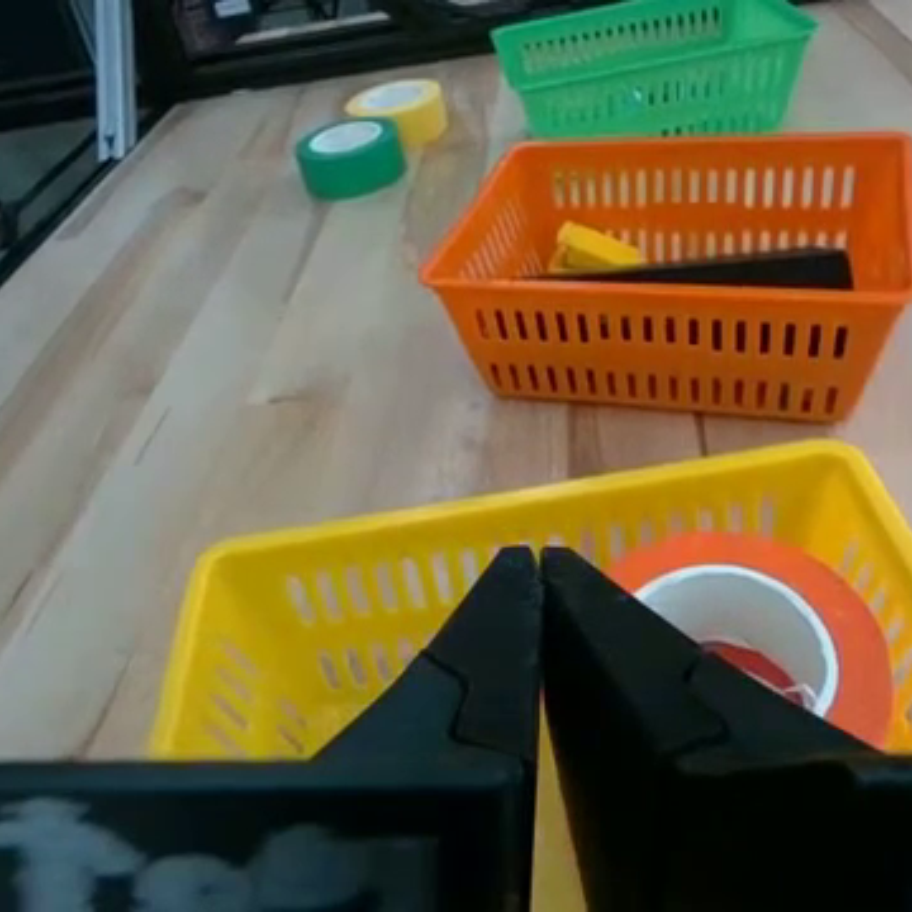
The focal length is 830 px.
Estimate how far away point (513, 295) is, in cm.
26.1
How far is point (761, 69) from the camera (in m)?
0.399
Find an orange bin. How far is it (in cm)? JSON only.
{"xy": [763, 353], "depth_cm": 24.9}
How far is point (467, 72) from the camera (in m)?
0.605
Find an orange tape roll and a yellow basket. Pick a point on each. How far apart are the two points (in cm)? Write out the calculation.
Orange tape roll: at (746, 594), depth: about 16.5 cm
Yellow basket: at (317, 604), depth: about 19.6 cm
Difference across the image: about 9.2 cm
Depth difference = 19.6 - 16.5 = 3.1 cm
Total distance = sqrt(difference across the image^2 + depth difference^2) = sqrt(9.2^2 + 3.1^2) = 9.7 cm
